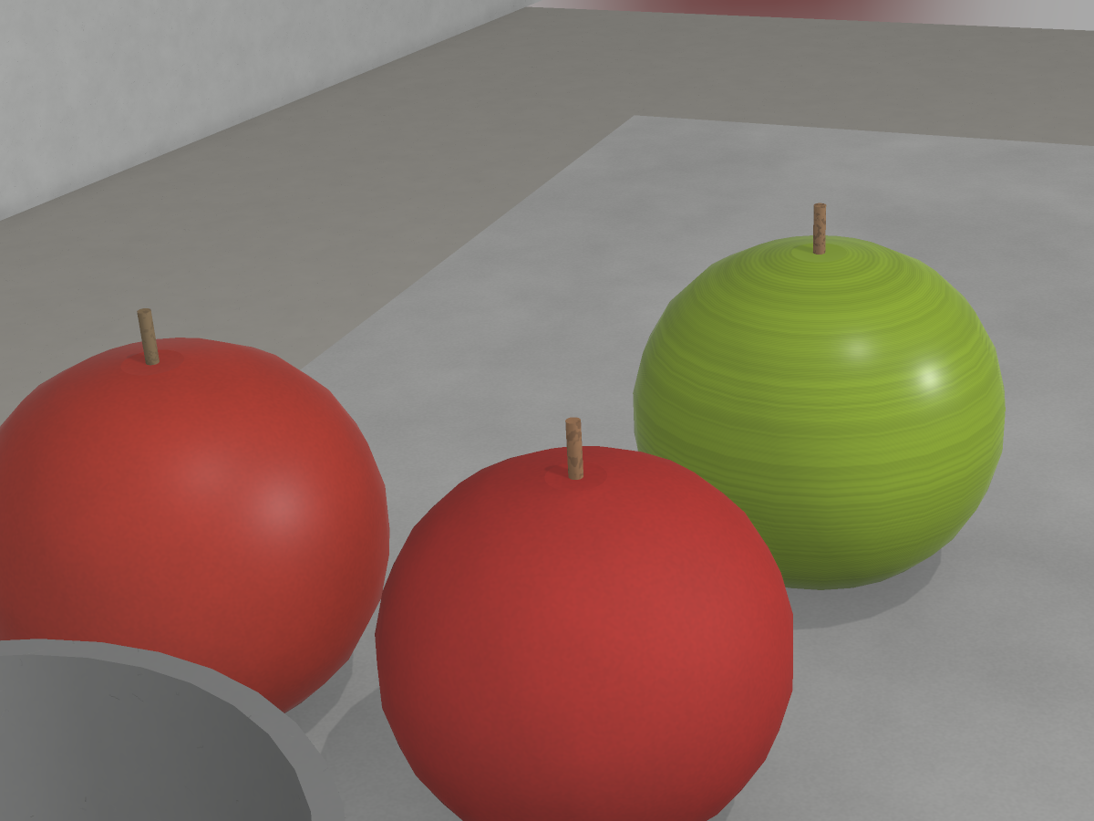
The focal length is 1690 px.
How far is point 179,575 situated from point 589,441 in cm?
16.7

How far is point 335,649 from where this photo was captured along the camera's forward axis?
311 mm

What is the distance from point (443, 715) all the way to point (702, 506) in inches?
2.11

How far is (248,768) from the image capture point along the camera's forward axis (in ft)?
0.558

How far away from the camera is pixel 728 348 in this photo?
0.333 m

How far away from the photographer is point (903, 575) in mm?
369

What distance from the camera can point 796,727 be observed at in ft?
1.056

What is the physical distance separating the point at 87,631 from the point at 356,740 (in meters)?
0.061

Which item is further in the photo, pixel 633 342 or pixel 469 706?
pixel 633 342

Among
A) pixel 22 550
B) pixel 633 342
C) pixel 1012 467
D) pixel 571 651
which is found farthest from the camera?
pixel 633 342

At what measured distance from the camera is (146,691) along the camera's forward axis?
17.8 centimetres

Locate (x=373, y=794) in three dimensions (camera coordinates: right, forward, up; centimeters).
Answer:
(-3.2, 31.0, -7.0)

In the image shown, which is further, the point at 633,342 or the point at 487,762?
the point at 633,342

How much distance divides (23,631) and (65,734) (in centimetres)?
11.9

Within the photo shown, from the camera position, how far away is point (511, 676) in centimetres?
25.8

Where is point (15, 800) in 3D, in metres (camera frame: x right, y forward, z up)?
(-0.058, 0.186, -0.043)

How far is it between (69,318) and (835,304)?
2744 mm

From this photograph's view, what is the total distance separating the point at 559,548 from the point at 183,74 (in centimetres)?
372.4

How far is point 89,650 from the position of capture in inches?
7.10

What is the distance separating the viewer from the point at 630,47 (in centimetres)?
447.0

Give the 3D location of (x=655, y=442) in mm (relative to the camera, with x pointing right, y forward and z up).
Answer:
(22, 347, -7)

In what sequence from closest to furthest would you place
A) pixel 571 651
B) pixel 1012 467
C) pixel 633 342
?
1. pixel 571 651
2. pixel 1012 467
3. pixel 633 342
